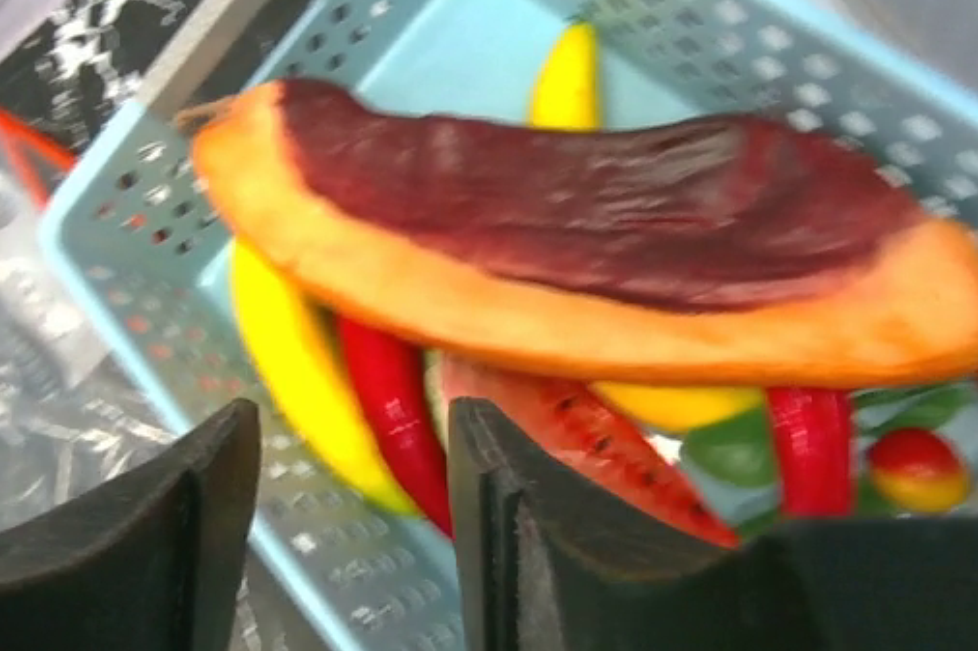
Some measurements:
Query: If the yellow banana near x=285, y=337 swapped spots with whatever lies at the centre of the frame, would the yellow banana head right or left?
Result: right
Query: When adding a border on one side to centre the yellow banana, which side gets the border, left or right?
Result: left
